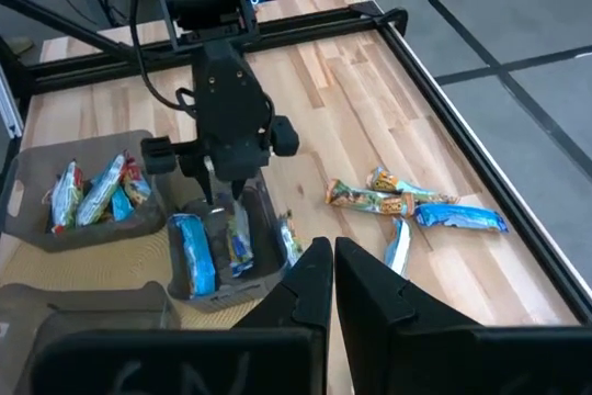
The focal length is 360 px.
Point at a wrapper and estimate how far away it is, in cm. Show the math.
Position in the image: (344, 196)
Edges: (327, 190), (414, 207)
Size in the image = √((414 - 327)² + (207 - 190)²) = 89 px
Physical size ≈ 12.7 cm
Distance = focal length × physical size / size in the image = 360 × 12.7 / 89 = 51.4 cm
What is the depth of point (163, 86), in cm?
69.7
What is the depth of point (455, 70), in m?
2.005
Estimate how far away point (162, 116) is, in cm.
65.1
